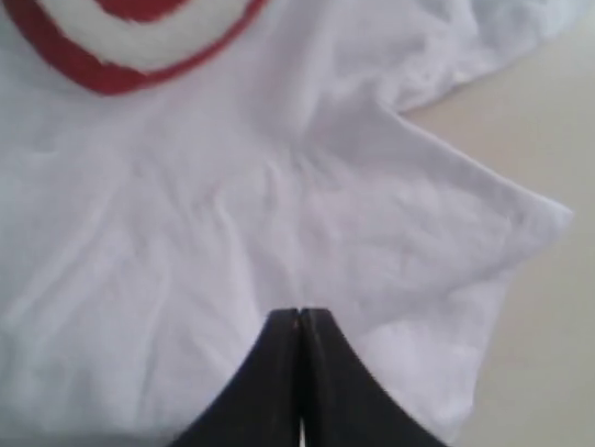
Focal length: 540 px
Which one is deeper in the image, the spot at [64, 294] or the spot at [462, 137]?
A. the spot at [64, 294]
B. the spot at [462, 137]
-> B
Which one's further back, the spot at [154, 366] or the spot at [507, 14]?
A. the spot at [154, 366]
B. the spot at [507, 14]
-> B
what depth is the spot at [10, 193] at
A. 12.8 centimeters
B. 19.7 centimeters
C. 8.4 centimeters
-> B
